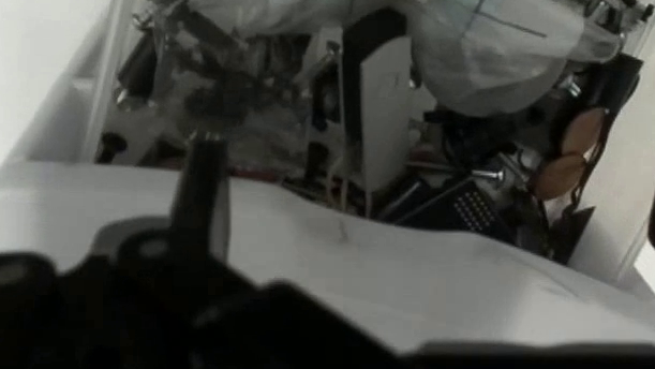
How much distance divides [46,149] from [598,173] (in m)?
0.158

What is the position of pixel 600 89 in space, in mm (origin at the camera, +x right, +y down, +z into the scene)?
(79, -28, 231)

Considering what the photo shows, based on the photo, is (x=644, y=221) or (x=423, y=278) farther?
(x=644, y=221)

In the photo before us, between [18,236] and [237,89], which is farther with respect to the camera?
[237,89]

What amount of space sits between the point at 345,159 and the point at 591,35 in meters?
0.078

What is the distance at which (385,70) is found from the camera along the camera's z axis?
0.215m

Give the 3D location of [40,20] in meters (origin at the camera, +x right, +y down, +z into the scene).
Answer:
(-0.123, -0.070, 0.328)

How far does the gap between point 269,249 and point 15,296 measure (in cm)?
8.3

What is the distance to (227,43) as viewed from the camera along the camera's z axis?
214 mm

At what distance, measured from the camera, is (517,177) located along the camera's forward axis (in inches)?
9.50

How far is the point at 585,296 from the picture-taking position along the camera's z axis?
0.648 ft

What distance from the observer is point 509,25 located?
0.708ft

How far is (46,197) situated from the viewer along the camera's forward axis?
17.6 centimetres

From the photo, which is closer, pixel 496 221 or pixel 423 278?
pixel 423 278

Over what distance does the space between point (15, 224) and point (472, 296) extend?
108 millimetres

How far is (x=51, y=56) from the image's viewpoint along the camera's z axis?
13.20 inches

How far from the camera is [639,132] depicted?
0.228m
